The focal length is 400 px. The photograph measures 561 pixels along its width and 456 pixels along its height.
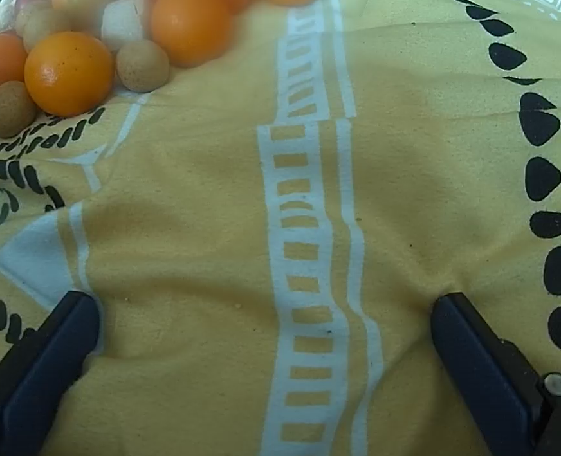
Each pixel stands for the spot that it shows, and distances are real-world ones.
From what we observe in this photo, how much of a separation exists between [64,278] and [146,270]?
0.91 inches

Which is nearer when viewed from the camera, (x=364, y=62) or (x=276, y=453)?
(x=276, y=453)

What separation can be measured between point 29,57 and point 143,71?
0.052 m

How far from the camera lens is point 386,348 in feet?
0.287

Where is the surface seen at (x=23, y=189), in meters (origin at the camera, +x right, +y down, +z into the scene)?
(-0.081, -0.011, 0.106)

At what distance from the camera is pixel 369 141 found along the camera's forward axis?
0.110 meters

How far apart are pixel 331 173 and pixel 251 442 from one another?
0.234 ft

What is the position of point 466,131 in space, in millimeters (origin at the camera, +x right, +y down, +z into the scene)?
(59, -29, 113)

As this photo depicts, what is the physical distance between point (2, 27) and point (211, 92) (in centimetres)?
15.0

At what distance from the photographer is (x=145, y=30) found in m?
0.146

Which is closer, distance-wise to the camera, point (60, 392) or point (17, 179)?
point (60, 392)

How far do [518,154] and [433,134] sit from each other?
30 millimetres

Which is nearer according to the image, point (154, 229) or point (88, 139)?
point (154, 229)

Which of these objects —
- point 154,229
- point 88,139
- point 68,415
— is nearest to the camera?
point 68,415

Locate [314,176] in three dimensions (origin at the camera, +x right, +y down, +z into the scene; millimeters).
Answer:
(9, -14, 108)

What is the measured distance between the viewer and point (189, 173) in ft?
0.354

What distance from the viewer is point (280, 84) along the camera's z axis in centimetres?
13.2

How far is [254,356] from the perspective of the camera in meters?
0.083

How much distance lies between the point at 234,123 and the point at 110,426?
92 millimetres

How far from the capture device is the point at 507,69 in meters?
0.128

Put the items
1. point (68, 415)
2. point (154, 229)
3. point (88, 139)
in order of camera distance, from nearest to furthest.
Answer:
1. point (68, 415)
2. point (154, 229)
3. point (88, 139)

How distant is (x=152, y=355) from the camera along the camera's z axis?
83 millimetres

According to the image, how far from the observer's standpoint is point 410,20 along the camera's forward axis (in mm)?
151
